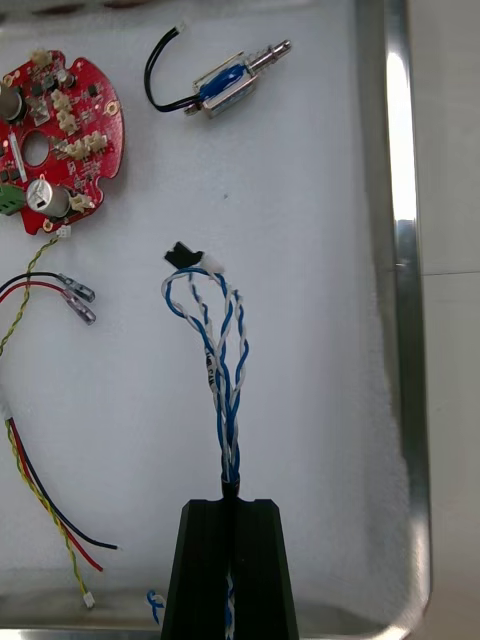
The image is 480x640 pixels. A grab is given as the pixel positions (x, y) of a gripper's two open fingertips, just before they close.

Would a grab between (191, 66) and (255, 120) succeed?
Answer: Yes

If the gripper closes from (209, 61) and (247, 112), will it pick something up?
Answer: Yes

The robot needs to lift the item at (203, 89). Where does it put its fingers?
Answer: [[206, 47], [246, 123]]

